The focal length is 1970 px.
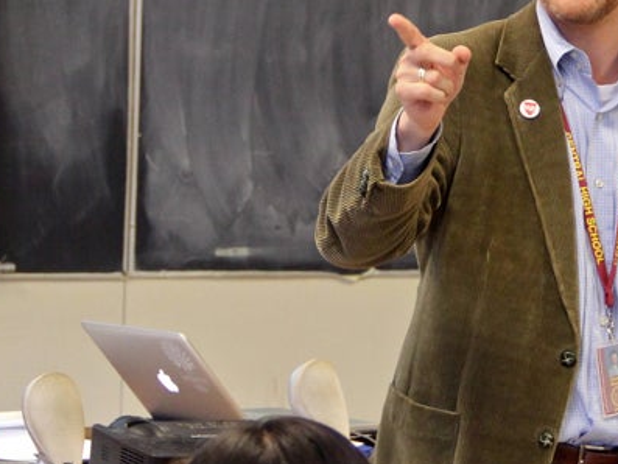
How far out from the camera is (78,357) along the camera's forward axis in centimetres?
504

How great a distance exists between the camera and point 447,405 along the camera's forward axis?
2543 millimetres

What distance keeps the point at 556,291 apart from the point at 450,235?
154mm

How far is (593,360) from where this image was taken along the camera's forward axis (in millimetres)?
2541

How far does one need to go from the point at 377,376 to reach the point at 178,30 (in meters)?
1.07

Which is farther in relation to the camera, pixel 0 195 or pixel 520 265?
pixel 0 195

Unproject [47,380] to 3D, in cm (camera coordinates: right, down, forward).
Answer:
(-38, 22, 292)

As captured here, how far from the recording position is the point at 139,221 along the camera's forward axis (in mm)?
5043

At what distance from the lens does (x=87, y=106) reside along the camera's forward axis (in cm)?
499

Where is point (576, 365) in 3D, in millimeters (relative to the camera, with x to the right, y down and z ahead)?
(342, 171, 2508)

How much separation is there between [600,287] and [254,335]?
2.67 m

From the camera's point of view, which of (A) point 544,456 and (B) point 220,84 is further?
(B) point 220,84

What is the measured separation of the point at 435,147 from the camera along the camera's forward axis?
2453mm

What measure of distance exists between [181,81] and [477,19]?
834mm

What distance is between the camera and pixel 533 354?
8.20 feet

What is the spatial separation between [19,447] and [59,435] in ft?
1.98

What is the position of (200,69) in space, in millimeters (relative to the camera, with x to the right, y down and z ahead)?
(-277, -415, 5066)

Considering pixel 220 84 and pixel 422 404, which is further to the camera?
pixel 220 84

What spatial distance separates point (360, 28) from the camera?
5189 mm

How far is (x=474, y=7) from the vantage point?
5.28 metres

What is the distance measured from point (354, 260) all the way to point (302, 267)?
2.73m
